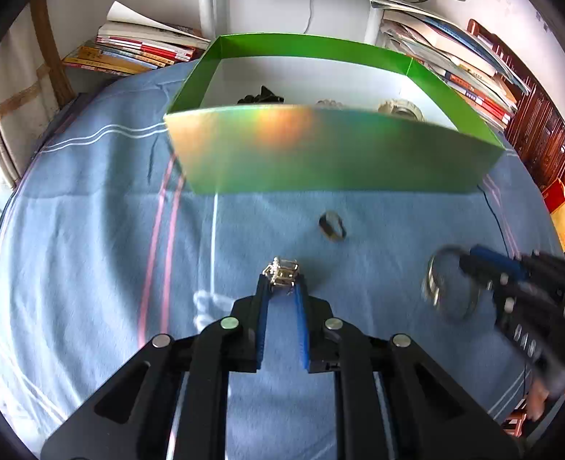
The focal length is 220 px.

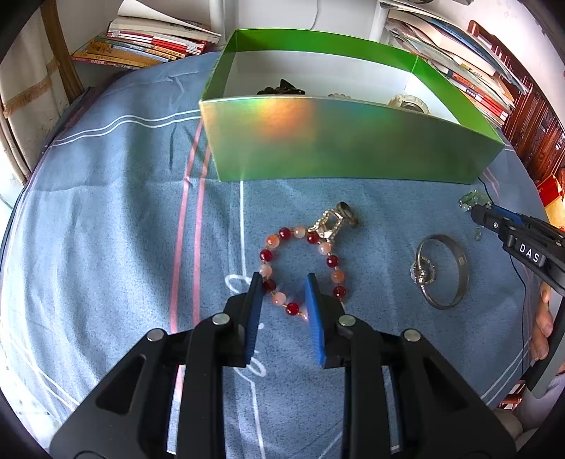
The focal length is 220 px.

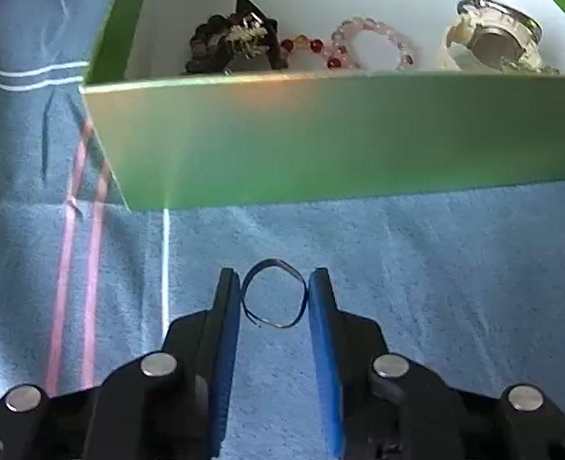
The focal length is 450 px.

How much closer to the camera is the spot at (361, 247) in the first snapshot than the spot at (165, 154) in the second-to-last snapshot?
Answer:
1.2 inches.
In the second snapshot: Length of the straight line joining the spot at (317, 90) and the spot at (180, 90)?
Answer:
7.3 inches.
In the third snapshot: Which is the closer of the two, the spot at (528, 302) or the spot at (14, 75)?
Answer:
The spot at (528, 302).
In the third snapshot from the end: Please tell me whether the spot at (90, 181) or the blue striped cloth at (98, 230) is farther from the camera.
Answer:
The spot at (90, 181).
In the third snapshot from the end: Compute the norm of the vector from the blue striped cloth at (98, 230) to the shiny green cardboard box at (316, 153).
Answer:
7.1 inches.
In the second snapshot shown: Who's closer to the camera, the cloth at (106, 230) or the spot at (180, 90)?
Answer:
The cloth at (106, 230).
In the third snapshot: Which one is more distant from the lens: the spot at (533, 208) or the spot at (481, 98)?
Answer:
The spot at (533, 208).
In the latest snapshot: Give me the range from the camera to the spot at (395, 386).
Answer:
3.1 inches.
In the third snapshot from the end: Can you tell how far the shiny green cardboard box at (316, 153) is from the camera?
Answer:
5.2 inches.
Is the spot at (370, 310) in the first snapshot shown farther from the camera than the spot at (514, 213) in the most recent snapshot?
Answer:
No.
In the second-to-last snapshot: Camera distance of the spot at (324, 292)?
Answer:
5.1 inches.
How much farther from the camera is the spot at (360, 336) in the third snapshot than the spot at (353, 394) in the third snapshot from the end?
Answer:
2.0 inches.
